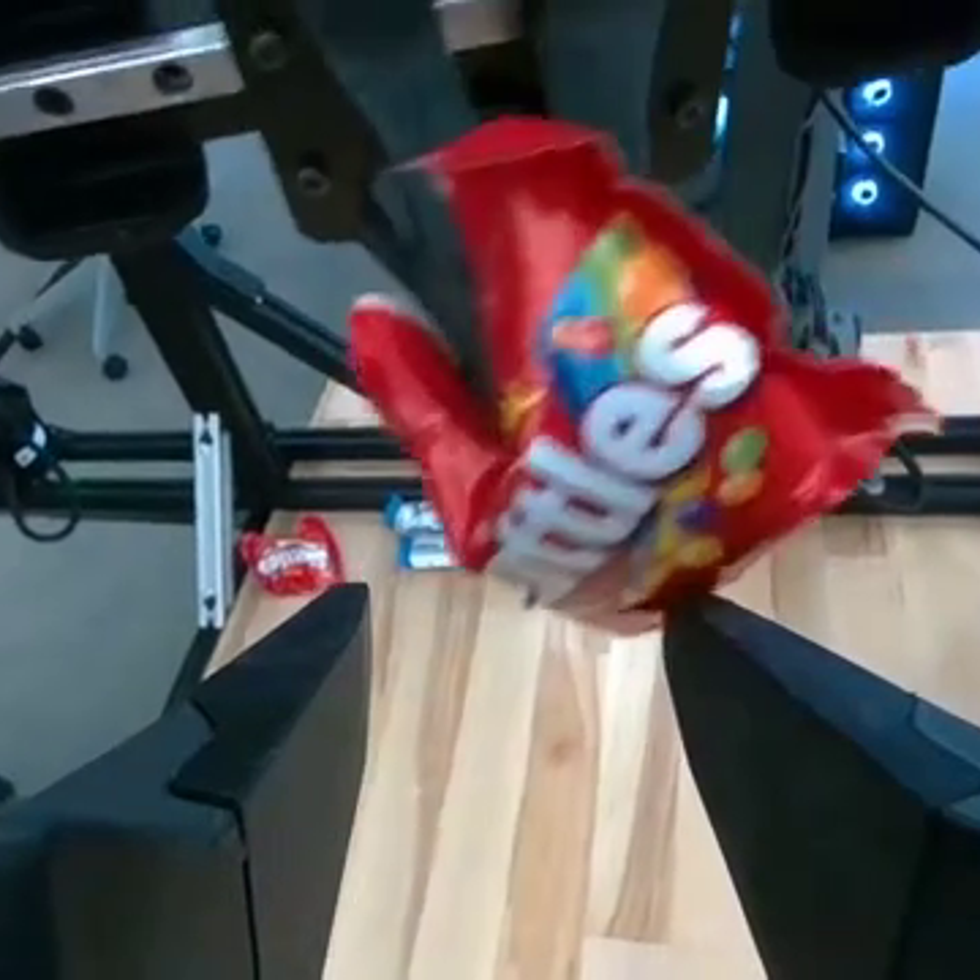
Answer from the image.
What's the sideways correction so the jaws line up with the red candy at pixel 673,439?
Best guess: 1.0 centimetres right.
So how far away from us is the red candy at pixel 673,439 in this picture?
Approximately 8.5 centimetres.
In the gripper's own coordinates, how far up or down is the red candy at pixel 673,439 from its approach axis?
Target offset 3.0 centimetres up.
